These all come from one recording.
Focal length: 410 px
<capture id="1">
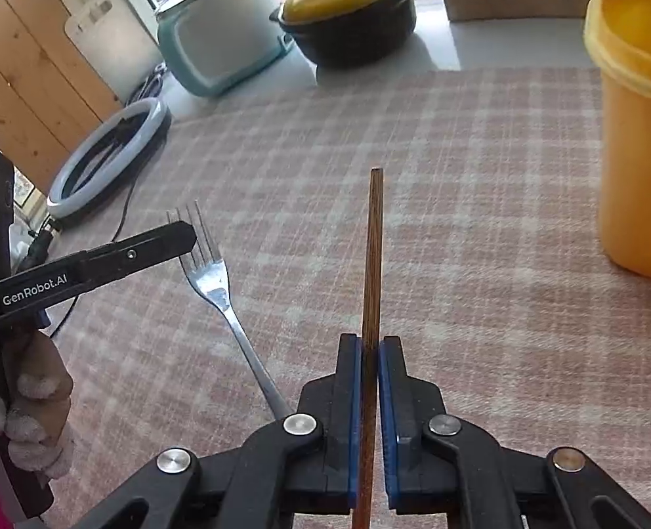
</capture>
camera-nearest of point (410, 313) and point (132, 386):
point (410, 313)
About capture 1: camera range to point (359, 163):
33 centimetres
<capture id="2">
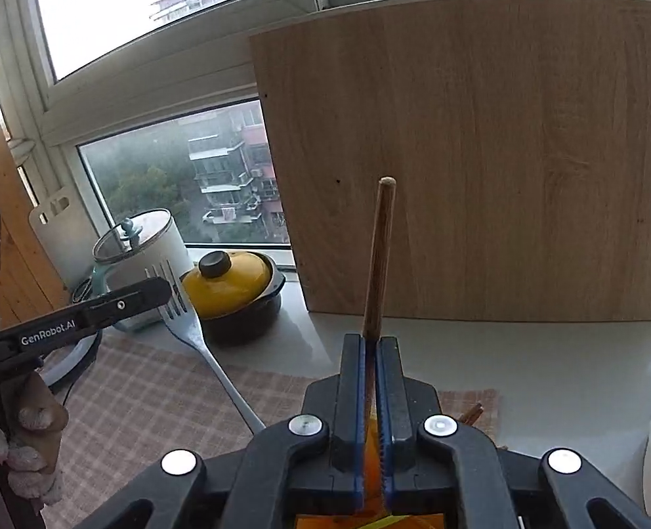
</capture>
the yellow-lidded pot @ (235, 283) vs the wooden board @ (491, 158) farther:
the yellow-lidded pot
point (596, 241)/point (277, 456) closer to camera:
point (277, 456)
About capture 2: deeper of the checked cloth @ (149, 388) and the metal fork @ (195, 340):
the checked cloth
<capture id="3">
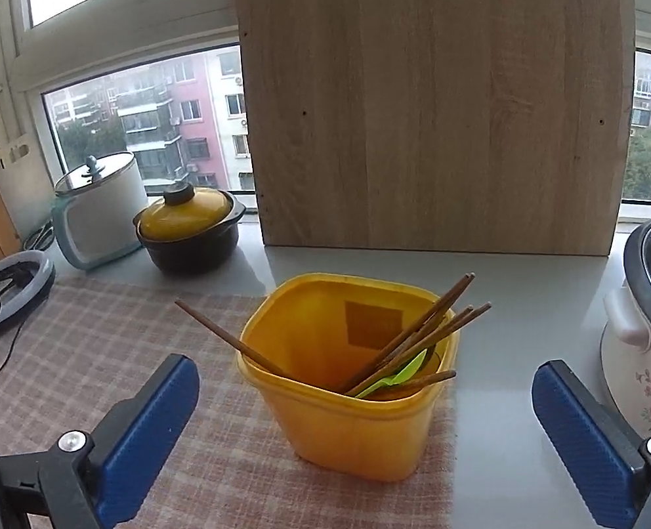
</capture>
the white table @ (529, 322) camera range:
45 centimetres
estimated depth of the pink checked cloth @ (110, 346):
49 centimetres
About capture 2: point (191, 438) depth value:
47 centimetres
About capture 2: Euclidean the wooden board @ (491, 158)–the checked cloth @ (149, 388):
57 centimetres
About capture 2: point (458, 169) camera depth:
44 centimetres
